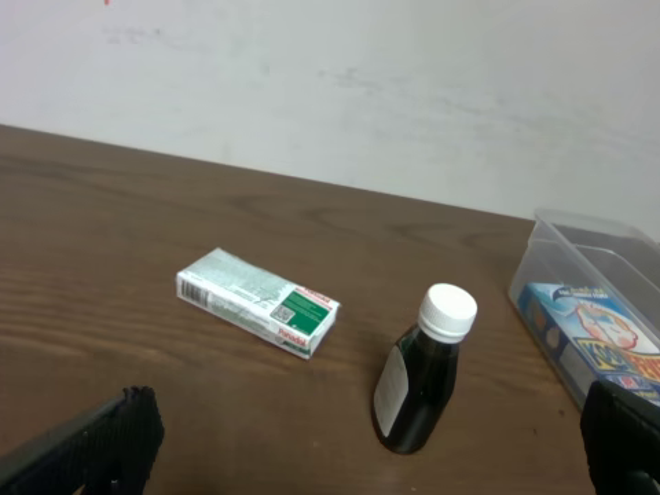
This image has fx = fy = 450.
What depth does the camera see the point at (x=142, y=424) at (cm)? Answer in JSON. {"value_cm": 9.2}
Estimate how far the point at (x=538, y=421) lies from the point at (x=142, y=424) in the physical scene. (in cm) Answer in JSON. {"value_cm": 32.7}
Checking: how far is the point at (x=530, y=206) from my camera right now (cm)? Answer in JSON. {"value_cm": 65.8}
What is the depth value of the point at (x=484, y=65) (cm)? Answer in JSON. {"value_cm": 54.0}
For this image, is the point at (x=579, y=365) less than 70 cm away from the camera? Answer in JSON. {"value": true}
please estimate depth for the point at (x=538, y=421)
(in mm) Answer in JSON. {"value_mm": 332}
